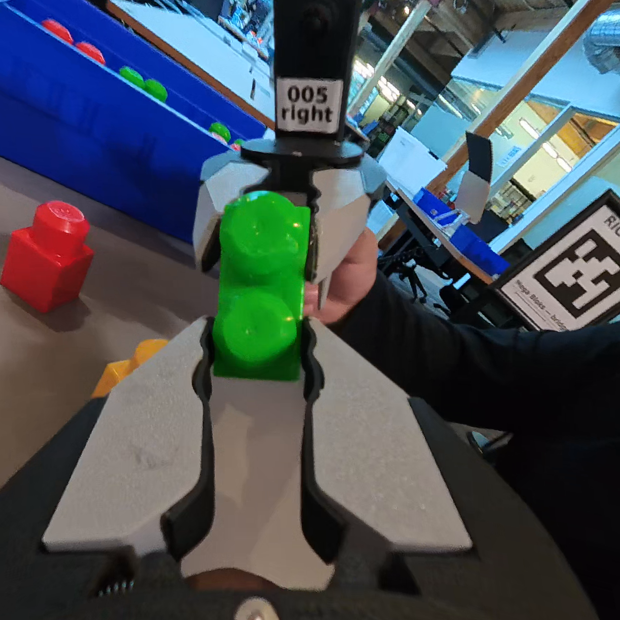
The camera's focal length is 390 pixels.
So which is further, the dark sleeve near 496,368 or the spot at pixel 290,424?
The dark sleeve near 496,368 is the farther one.
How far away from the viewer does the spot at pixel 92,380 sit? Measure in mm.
About 198 millimetres.
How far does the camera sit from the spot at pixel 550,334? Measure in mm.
It's about 465 millimetres away.
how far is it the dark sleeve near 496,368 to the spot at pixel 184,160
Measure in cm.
Close to 38.0 centimetres.
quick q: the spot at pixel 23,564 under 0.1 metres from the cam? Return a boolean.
True
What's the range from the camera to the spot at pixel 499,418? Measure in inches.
Its depth is about 17.7 inches.
